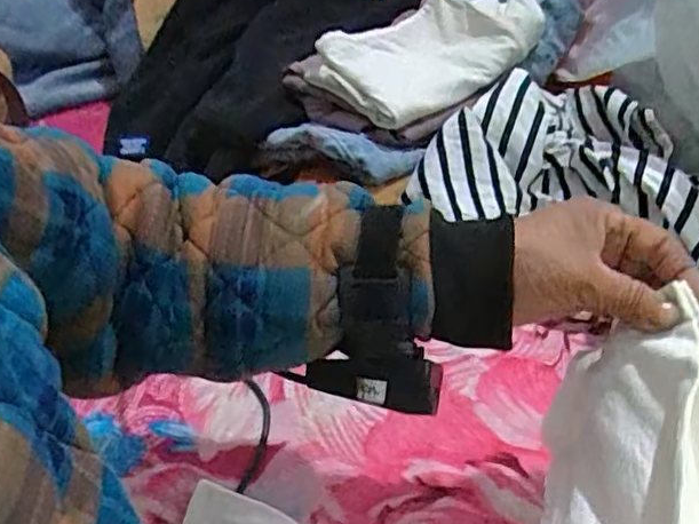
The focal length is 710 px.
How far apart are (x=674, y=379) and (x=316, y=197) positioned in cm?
19.9

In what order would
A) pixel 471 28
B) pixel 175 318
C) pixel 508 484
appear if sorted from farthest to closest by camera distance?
1. pixel 471 28
2. pixel 508 484
3. pixel 175 318

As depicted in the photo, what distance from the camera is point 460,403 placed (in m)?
0.54

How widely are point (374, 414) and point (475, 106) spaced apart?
0.28 m

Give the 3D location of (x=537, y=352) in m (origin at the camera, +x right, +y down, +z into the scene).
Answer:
(0.152, 0.074, 0.566)

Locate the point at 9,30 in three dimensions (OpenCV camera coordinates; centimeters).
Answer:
(-39.5, -26.9, 86.3)

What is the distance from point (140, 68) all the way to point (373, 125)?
37.4cm

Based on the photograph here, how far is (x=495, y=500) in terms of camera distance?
481 millimetres

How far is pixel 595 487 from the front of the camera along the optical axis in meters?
0.38

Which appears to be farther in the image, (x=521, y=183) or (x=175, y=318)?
(x=521, y=183)

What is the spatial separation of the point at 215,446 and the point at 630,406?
0.983 feet

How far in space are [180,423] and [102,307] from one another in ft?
0.71

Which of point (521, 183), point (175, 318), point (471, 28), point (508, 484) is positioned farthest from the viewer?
point (471, 28)

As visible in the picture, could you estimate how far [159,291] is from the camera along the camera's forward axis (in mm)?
367

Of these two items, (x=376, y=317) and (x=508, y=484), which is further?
(x=508, y=484)

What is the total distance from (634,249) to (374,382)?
15.5cm

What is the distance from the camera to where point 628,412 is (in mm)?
363

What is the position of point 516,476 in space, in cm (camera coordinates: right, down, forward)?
(11.8, 15.1, 49.1)

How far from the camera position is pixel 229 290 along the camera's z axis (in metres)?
0.36

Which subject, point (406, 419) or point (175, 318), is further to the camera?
point (406, 419)

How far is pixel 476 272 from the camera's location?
0.38 m

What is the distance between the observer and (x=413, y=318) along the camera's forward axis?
0.38m

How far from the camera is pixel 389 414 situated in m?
0.53
